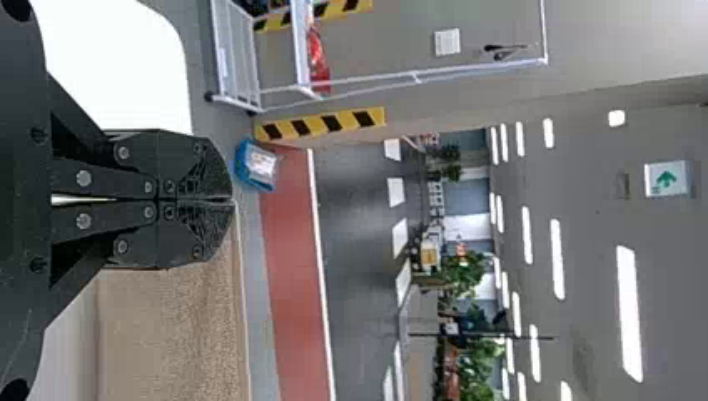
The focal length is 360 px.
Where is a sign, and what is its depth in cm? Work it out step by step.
Pixel: (667, 179)
Edges: (665, 163), (668, 195)
Size in the image = √((668 − 665)² + (195 − 163)²) = 32 px
Actual size ≈ 21.3 cm
Distance = focal length × actual size / size in the image = 360 × 21.3 / 32 = 239.6 cm
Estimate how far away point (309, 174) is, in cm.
304.4
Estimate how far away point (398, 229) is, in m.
7.26
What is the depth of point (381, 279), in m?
5.45
